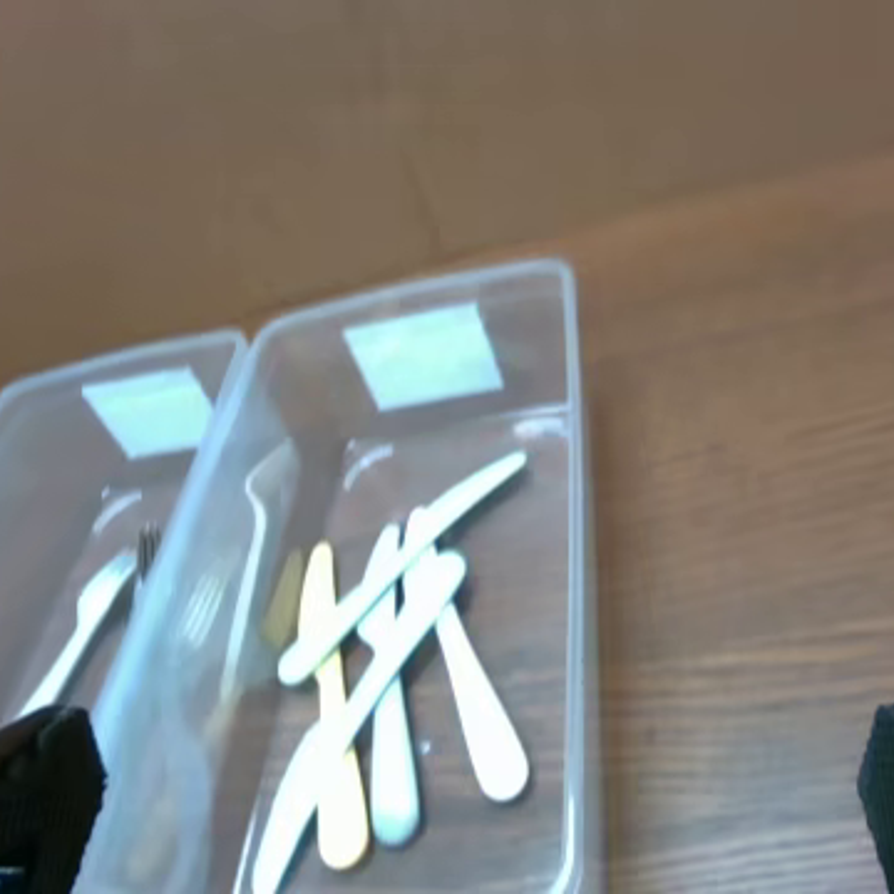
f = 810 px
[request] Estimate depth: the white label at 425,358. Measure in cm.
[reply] 47.4 centimetres
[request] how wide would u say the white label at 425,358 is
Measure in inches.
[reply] 3.2 inches
